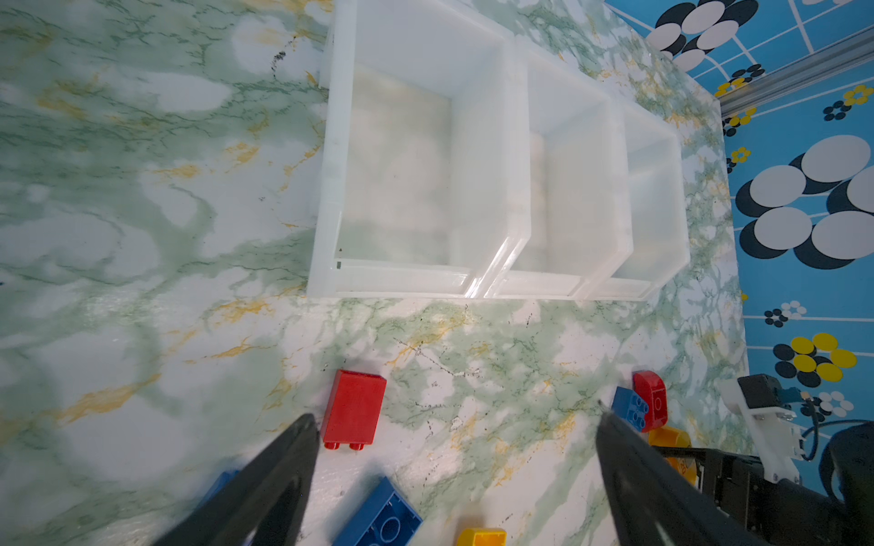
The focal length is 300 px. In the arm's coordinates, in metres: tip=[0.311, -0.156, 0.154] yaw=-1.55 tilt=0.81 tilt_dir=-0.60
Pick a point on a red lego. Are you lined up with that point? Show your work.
Red lego: at (359, 389)
Going straight down, the gripper lands at: (345, 363)
Offset right in the picture ~ 0.006 m
Offset up in the picture ~ -0.014 m
Picture right, in the arm's axes = (cos(yaw), sin(yaw)) = (cos(-1.55), sin(-1.55)) = (0.021, -1.000)
Picture up, in the arm's axes = (-sin(yaw), cos(yaw)) = (1.000, 0.021)
Move = offset right * picture right + offset up * picture up = 0.006 * (0.021, -1.000) + (-0.014) * (1.000, 0.021) = (-0.014, -0.006) m
Target = tip + move = (0.311, -0.156) + (-0.014, -0.006) = (0.297, -0.162) m
Distance to move = sqrt((-0.014)**2 + (-0.006)**2) = 0.015 m
Lined up (within 0.02 m)? 0.015 < 0.02, so yes
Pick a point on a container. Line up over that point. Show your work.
Container: at (423, 226)
Going straight down, the gripper lands at: (345, 363)
Offset right in the picture ~ 0.055 m
Offset up in the picture ~ 0.098 m
Picture right, in the arm's axes = (cos(yaw), sin(yaw)) = (cos(-1.55), sin(-1.55)) = (0.021, -1.000)
Picture up, in the arm's axes = (-sin(yaw), cos(yaw)) = (1.000, 0.021)
Move = offset right * picture right + offset up * picture up = 0.055 * (0.021, -1.000) + 0.098 * (1.000, 0.021) = (0.099, -0.053) m
Target = tip + move = (0.311, -0.156) + (0.099, -0.053) = (0.410, -0.209) m
Distance to move = sqrt(0.099**2 + (-0.053)**2) = 0.112 m
Lined up before the move (within 0.02 m)? 0.112 >= 0.02, so no
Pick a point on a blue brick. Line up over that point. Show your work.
Blue brick: at (387, 522)
Going straight down, the gripper lands at: (345, 363)
Offset right in the picture ~ 0.027 m
Offset up in the picture ~ -0.094 m
Picture right, in the arm's axes = (cos(yaw), sin(yaw)) = (cos(-1.55), sin(-1.55)) = (0.021, -1.000)
Picture up, in the arm's axes = (-sin(yaw), cos(yaw)) = (1.000, 0.021)
Move = offset right * picture right + offset up * picture up = 0.027 * (0.021, -1.000) + (-0.094) * (1.000, 0.021) = (-0.093, -0.029) m
Target = tip + move = (0.311, -0.156) + (-0.093, -0.029) = (0.218, -0.185) m
Distance to move = sqrt((-0.093)**2 + (-0.029)**2) = 0.097 m
Lined up before the move (within 0.02 m)? 0.097 >= 0.02, so no
